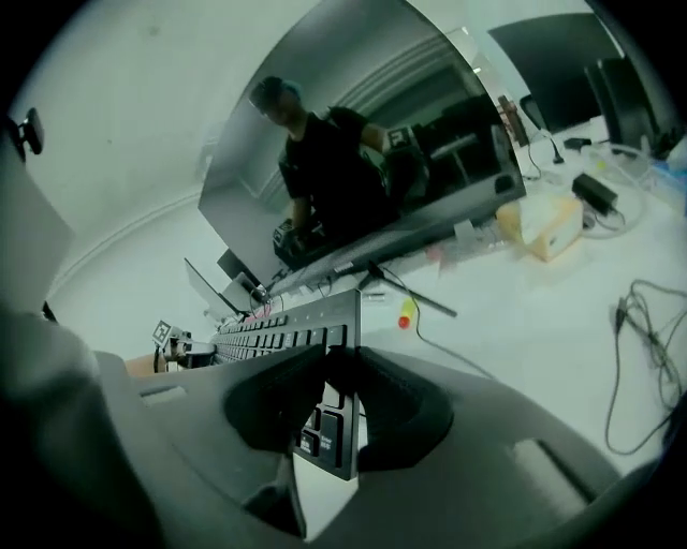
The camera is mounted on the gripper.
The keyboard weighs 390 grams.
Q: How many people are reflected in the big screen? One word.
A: One
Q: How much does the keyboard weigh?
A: The keyboard weighs 390 grams.
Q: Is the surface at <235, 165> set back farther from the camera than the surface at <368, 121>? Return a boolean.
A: true
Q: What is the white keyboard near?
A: The keyboard is black, near a monitor.
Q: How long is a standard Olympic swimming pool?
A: 50 metres
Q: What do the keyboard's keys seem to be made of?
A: They seem to be made of plastic.
